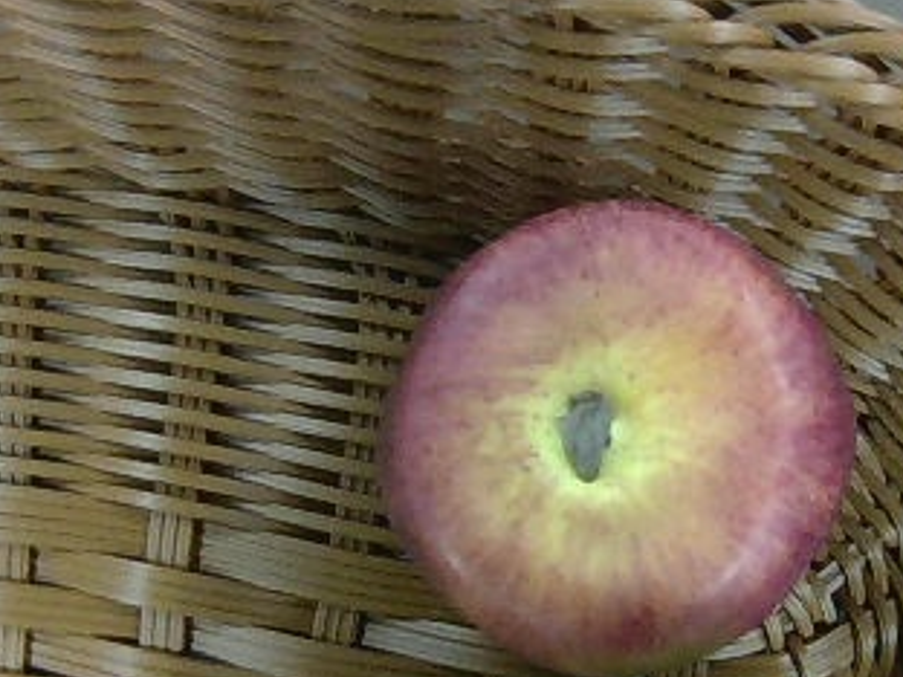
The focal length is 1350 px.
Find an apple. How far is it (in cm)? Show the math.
Pixel: (617, 444)
Endpoints: (452, 603), (778, 277)
Span in pixels = √((778 - 452)² + (603 - 277)²) = 461 px
True span ≈ 6.7 cm
Depth = focal length × true span / span in pixels = 1350 × 6.7 / 461 = 19.6 cm
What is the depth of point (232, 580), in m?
0.259
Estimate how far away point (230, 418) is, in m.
0.257
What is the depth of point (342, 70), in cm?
22.2
